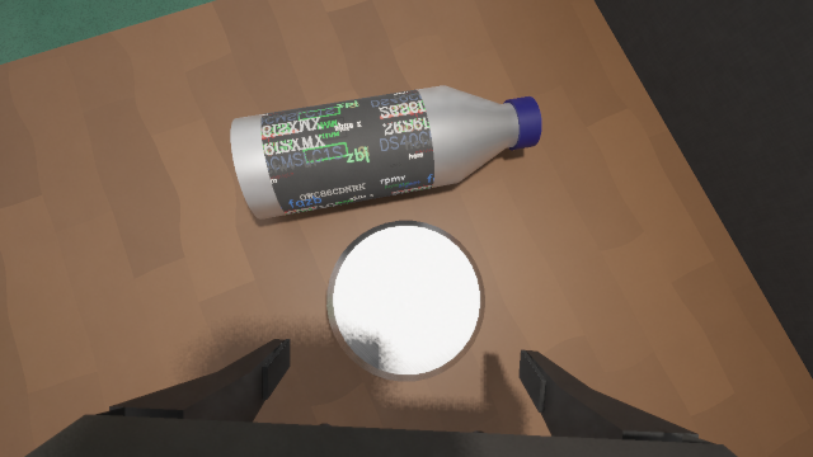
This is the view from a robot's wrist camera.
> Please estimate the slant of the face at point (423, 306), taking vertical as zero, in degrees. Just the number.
90
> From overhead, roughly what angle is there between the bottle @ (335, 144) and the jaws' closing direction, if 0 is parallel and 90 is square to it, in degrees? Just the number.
14
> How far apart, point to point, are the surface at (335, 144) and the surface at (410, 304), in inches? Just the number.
3.6
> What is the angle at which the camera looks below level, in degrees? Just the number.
78
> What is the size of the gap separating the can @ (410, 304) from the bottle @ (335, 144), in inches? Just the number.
0.7
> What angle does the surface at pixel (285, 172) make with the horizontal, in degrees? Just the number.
31
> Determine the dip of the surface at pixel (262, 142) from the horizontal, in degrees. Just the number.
3
